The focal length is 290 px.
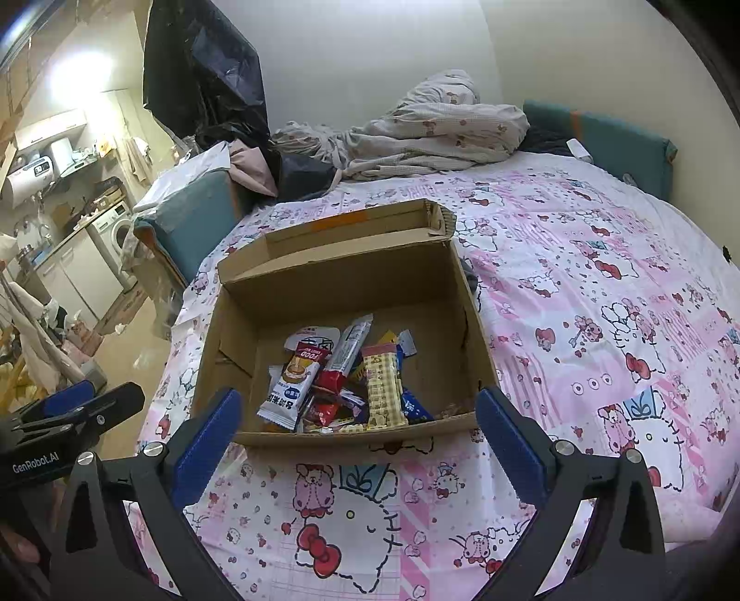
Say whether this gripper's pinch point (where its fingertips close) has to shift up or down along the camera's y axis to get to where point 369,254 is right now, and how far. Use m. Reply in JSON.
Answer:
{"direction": "up", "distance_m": 0.094}

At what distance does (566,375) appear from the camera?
0.834ft

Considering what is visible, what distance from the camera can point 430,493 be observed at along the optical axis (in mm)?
222

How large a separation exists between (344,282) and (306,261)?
5.2 centimetres

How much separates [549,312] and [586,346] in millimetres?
75

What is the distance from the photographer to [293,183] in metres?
0.921

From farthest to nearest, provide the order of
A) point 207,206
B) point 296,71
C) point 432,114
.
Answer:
point 296,71 → point 432,114 → point 207,206

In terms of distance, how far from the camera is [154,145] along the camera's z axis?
90.06 inches

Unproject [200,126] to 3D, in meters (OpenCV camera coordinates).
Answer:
(-0.689, -0.792, 0.921)

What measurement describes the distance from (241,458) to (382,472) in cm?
16.8

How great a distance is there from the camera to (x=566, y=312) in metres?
0.313

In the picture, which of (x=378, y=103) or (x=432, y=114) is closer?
(x=432, y=114)

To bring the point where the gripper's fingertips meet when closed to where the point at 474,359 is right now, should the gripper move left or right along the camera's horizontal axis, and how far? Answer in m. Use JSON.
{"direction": "right", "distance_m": 0.113}

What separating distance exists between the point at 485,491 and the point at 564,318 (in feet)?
0.805

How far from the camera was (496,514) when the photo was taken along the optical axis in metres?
0.183

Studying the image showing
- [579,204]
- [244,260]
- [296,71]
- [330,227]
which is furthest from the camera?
[296,71]

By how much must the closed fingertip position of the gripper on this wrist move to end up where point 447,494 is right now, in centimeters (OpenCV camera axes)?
(8.3, 13.8, 8.6)

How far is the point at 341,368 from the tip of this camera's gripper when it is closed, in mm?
177

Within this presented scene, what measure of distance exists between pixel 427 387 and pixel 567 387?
0.542 ft

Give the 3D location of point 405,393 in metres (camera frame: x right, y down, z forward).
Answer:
(0.049, 0.088, 0.282)

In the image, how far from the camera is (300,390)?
0.969ft

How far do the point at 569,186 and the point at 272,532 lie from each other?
3.267ft

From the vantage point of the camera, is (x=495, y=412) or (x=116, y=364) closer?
(x=495, y=412)

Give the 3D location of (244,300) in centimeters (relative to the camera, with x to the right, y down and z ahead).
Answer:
(-14.8, -0.9, 35.3)

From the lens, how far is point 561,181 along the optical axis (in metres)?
0.638

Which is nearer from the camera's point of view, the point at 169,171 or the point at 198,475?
the point at 198,475

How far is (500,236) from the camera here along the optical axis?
0.484 meters
